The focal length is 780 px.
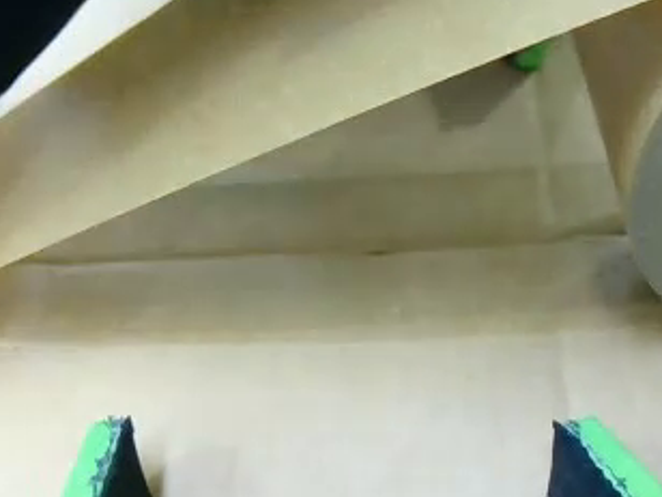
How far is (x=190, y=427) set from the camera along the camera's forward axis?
271mm

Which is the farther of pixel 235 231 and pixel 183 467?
pixel 235 231

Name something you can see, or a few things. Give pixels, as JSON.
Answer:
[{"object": "tape strip", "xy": [340, 33]}]

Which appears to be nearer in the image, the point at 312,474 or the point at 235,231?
the point at 312,474

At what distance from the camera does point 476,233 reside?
297 millimetres

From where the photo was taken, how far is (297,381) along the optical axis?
0.274 m

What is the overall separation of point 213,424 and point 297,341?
4.3cm

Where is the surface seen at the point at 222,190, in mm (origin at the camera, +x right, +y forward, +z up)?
(-47, 335, 25)

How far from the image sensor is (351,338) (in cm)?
28.0

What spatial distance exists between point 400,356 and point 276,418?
0.159ft

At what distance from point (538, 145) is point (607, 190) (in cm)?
3.6

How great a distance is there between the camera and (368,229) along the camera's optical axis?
0.308 metres

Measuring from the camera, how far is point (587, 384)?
0.252 meters

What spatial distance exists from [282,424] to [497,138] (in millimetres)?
150

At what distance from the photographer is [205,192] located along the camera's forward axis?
337mm

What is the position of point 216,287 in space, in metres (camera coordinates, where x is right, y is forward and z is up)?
(-0.045, 0.305, -0.015)

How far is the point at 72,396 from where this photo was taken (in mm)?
290
